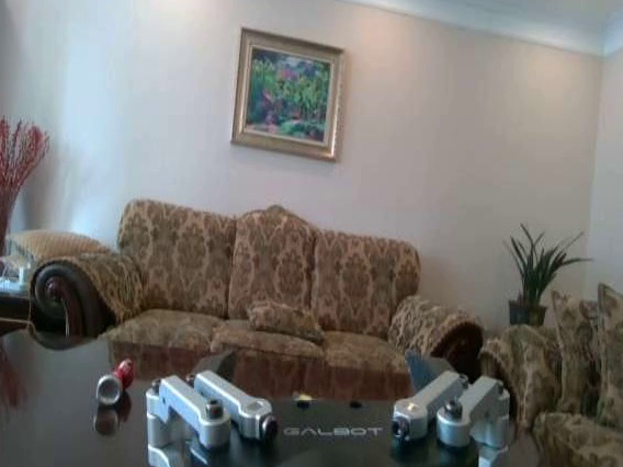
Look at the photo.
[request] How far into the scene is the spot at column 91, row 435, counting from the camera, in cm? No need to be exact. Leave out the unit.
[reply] 72
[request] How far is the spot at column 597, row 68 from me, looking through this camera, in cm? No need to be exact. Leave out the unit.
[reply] 310
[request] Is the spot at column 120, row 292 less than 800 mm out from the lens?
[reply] No.
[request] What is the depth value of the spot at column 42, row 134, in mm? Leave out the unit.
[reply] 2492
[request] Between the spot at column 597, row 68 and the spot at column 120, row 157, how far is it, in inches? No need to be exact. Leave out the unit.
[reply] 155
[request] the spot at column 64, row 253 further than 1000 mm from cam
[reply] Yes.
